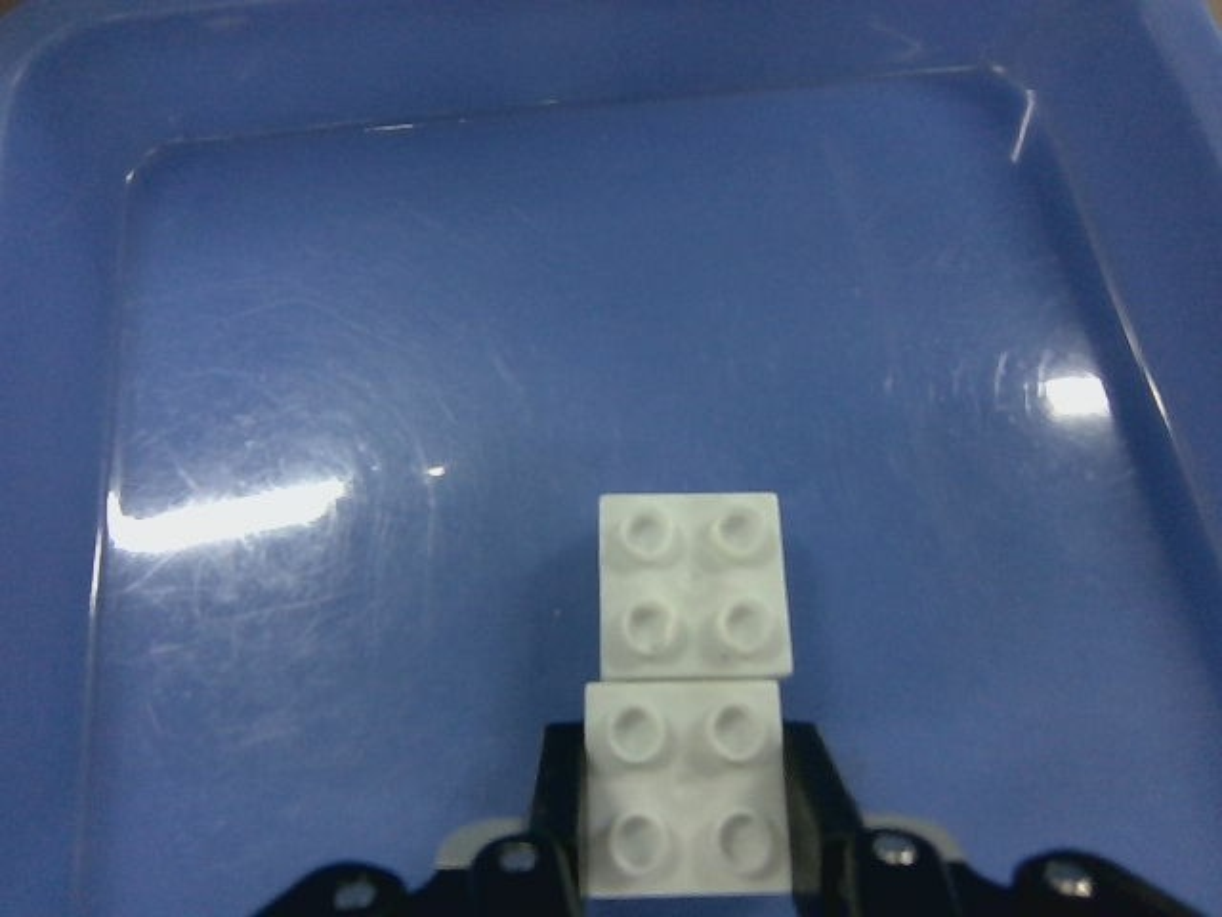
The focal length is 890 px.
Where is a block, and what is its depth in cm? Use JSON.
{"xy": [694, 602], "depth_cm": 15.1}
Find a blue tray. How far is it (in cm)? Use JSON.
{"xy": [375, 281], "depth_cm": 19.6}
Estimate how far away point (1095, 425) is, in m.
0.187
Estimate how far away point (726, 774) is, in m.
0.141
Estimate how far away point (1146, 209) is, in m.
0.191
